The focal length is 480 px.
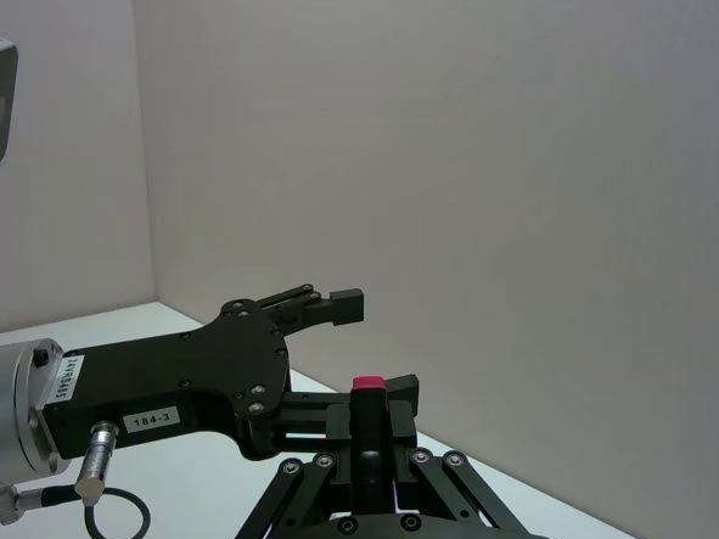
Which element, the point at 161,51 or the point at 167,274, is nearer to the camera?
the point at 161,51

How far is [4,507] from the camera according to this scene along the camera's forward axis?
208 mm

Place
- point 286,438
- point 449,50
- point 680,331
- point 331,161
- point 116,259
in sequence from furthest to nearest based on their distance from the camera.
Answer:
point 116,259 → point 331,161 → point 449,50 → point 680,331 → point 286,438

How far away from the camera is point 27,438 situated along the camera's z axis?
0.582ft

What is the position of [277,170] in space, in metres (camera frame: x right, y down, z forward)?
(-0.095, -0.114, 0.556)

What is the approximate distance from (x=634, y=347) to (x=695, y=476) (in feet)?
0.290

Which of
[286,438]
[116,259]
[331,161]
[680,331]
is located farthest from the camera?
[116,259]

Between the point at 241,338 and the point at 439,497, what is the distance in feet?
0.428

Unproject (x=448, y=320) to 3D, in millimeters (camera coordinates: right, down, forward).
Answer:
(78, 45, 424)

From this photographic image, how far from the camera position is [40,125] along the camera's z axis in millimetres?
679

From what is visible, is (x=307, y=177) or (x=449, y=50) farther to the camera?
(x=307, y=177)

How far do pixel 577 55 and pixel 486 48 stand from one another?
0.069 metres

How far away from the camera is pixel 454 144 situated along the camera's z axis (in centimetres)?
38.7

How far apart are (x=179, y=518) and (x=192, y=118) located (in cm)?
51.4

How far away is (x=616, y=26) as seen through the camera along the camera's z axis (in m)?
0.289

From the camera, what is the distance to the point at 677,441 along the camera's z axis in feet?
1.015

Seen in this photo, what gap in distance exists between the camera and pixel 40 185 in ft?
2.284

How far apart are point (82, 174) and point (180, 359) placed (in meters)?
0.656

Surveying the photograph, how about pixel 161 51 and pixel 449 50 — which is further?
pixel 161 51

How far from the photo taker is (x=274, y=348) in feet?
0.704

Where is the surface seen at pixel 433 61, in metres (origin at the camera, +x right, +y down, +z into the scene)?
(0.060, -0.168, 0.386)

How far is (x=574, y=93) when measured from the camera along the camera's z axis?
314 millimetres

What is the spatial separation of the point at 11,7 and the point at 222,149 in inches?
12.91
